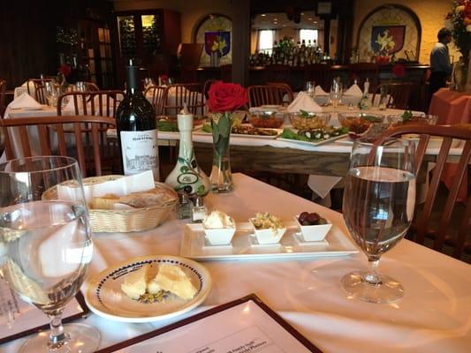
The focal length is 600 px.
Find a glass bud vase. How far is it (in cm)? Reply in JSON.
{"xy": [221, 153], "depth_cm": 122.2}
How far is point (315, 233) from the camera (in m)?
0.956
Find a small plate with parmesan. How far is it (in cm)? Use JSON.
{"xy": [148, 289], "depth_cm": 80.5}
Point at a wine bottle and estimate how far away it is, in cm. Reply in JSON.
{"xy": [137, 128], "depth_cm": 110.8}
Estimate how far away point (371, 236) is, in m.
0.838
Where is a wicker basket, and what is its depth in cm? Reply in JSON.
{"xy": [124, 216], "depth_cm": 99.9}
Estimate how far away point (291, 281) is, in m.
0.871
